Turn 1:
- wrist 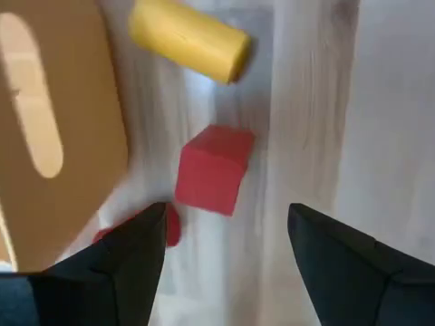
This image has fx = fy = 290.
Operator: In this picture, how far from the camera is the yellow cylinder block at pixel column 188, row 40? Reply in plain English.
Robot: Approximately 153mm.
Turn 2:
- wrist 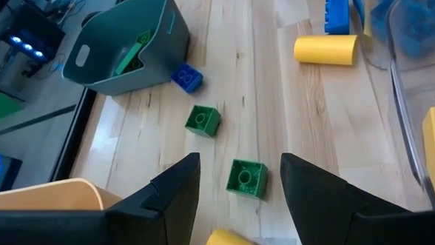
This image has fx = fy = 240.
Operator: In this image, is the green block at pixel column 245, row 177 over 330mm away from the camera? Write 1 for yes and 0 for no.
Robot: 0
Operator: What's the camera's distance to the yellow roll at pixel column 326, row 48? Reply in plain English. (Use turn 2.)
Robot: Somewhere near 251mm.
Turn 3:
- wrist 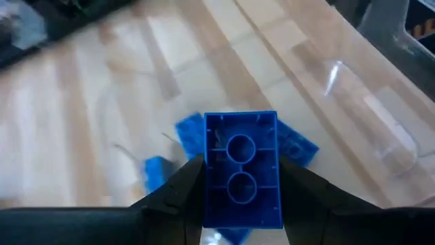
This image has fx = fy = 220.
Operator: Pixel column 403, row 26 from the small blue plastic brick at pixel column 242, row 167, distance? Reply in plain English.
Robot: Around 310mm, point to point.
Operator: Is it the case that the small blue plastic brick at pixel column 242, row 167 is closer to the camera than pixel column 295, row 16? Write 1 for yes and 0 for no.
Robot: 1
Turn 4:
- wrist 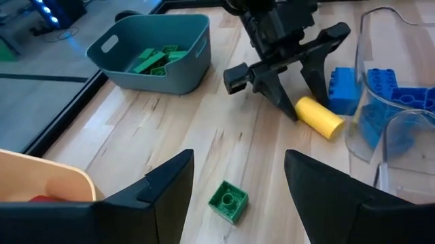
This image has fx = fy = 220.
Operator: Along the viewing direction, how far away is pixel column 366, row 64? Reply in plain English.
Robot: Maybe 363mm.
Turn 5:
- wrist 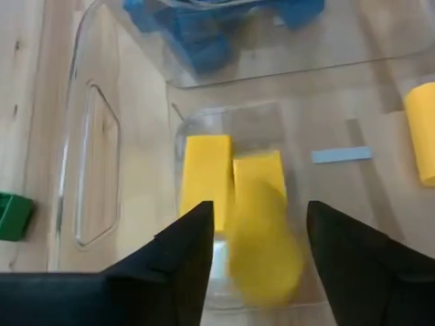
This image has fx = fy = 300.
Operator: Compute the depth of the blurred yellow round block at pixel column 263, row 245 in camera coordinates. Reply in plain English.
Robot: 163mm or so.
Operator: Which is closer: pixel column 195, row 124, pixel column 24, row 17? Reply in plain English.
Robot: Pixel column 195, row 124 is closer to the camera.
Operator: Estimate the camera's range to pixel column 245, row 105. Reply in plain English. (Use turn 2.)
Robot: Somewhere near 300mm.
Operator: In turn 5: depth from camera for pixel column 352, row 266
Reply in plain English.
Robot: The depth is 72mm.
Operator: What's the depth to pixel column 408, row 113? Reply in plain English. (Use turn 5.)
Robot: Pixel column 408, row 113 sits about 197mm away.
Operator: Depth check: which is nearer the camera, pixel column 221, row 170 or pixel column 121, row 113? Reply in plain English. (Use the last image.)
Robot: I'd say pixel column 221, row 170.
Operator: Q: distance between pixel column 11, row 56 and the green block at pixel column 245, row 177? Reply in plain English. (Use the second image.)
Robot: It comes to 4533mm.
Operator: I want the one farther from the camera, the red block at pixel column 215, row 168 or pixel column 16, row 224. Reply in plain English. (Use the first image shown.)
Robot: I think the red block at pixel column 215, row 168.
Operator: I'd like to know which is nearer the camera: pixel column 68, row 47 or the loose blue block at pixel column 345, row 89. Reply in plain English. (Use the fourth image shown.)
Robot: The loose blue block at pixel column 345, row 89 is closer to the camera.
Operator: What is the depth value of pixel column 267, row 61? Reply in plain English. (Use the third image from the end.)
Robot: That's 287mm.
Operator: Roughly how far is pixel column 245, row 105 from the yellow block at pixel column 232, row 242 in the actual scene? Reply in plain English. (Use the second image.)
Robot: It comes to 159mm.
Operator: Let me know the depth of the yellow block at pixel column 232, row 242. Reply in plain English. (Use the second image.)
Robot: About 207mm from the camera.
